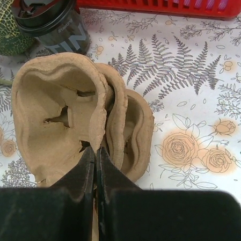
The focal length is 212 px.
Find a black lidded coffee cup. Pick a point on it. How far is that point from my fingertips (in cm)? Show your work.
Where the fingertips would meet: pixel (96, 151), depth ≈ 14.9 cm
Black lidded coffee cup: pixel (54, 20), depth ≈ 25.1 cm
Ahead = object depth - fingertip depth = 25.1 - 14.9 = 10.2 cm
Right of the fingertips ≈ -5.1 cm
Down from the fingertips ≈ -14.4 cm
Straight-line distance = sqrt(ahead^2 + right^2 + down^2) = sqrt(10.2^2 + (-5.1)^2 + (-14.4)^2) = 18.4 cm
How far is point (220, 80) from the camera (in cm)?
25.7
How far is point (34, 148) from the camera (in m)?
0.188
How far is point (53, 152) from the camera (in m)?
0.189
